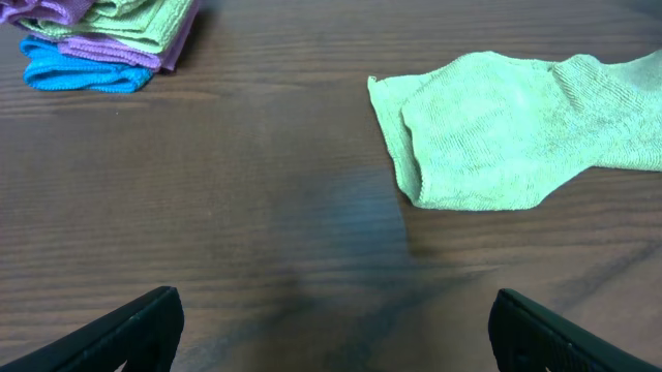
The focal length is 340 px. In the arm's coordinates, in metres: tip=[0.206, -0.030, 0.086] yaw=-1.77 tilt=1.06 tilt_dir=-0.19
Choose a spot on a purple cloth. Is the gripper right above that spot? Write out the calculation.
Purple cloth: pixel (95, 47)
Where the gripper would land: (331, 356)
Error right in the picture ≈ -0.186 m
Error up in the picture ≈ 0.207 m
Picture right, in the arm's axes = (cos(yaw), sin(yaw)) = (cos(-1.77), sin(-1.77)) = (-0.198, -0.980)
Picture up, in the arm's axes = (-sin(yaw), cos(yaw)) = (0.980, -0.198)
Move = error right * picture right + error up * picture up = -0.186 * (-0.198, -0.980) + 0.207 * (0.980, -0.198) = (0.240, 0.141) m
Goal = tip + move = (0.206, -0.030) + (0.240, 0.141) = (0.446, 0.111) m
Distance to move = sqrt(0.240^2 + 0.141^2) = 0.278 m
Lined up (within 0.02 m)? 0.278 >= 0.02, so no
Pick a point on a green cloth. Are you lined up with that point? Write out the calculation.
Green cloth: pixel (500, 123)
Where the gripper would land: (331, 356)
Error right in the picture ≈ 0.123 m
Error up in the picture ≈ 0.154 m
Picture right, in the arm's axes = (cos(yaw), sin(yaw)) = (cos(-1.77), sin(-1.77)) = (-0.198, -0.980)
Picture up, in the arm's axes = (-sin(yaw), cos(yaw)) = (0.980, -0.198)
Move = error right * picture right + error up * picture up = 0.123 * (-0.198, -0.980) + 0.154 * (0.980, -0.198) = (0.127, -0.151) m
Goal = tip + move = (0.206, -0.030) + (0.127, -0.151) = (0.333, -0.181) m
Distance to move = sqrt(0.127^2 + (-0.151)^2) = 0.197 m
Lined up (within 0.02 m)? 0.197 >= 0.02, so no
